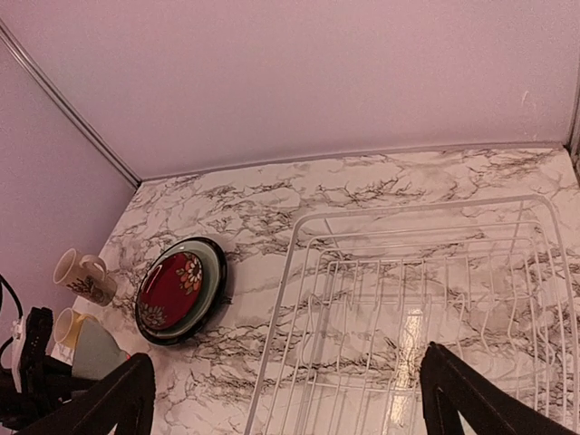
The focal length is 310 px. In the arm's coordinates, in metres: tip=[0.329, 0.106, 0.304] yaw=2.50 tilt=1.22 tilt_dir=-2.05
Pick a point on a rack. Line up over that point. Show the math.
Rack: pixel (466, 275)
Spot straight below the gripper: (387, 416)
Gap right in the picture ≈ 0.134 m
Gap up in the picture ≈ 0.154 m
Picture right, in the arm's axes = (cos(yaw), sin(yaw)) = (cos(2.50), sin(2.50)) = (-0.801, 0.598)
Picture up, in the arm's axes = (-sin(yaw), cos(yaw)) = (-0.598, -0.801)
Move = gap right · picture right + gap up · picture up = 0.134 · (-0.801, 0.598) + 0.154 · (-0.598, -0.801) = (-0.199, -0.043) m
New position = tip + move = (0.329, 0.106) + (-0.199, -0.043) = (0.130, 0.063) m
Length of the move = √((-0.199)² + (-0.043)²) = 0.204 m
Lined up already (within 0.02 m)? 0.204 ≥ 0.02, so no
